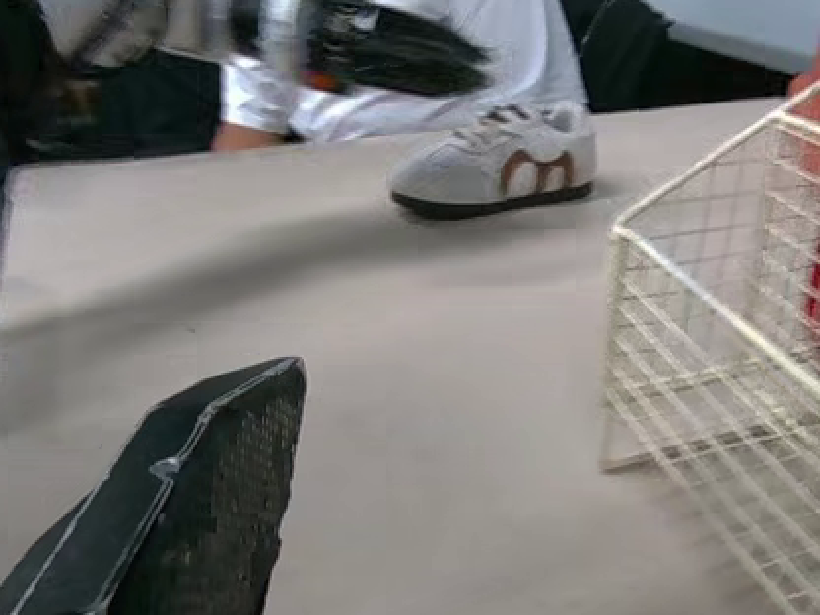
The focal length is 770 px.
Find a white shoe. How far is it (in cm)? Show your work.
Position in the image: (519, 158)
Edge pixels: (390, 179), (596, 144)
Apparent size = √((596 - 390)² + (179 - 144)²) = 209 px
Actual size ≈ 14.4 cm
Distance = focal length × actual size / apparent size = 770 × 14.4 / 209 = 53.1 cm
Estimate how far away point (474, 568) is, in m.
0.262
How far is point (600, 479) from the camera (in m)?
0.302
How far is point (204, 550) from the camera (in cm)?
7.1
